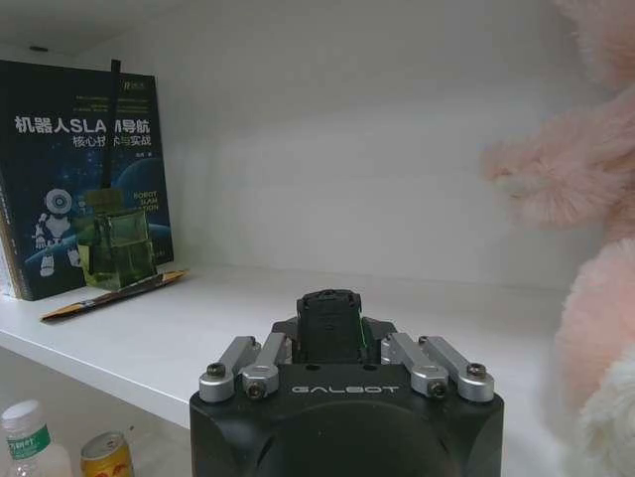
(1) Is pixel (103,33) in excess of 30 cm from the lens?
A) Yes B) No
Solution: A
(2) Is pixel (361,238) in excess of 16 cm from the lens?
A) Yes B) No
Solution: A
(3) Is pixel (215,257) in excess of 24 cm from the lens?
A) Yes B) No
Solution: A
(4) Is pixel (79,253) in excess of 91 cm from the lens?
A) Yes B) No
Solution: B
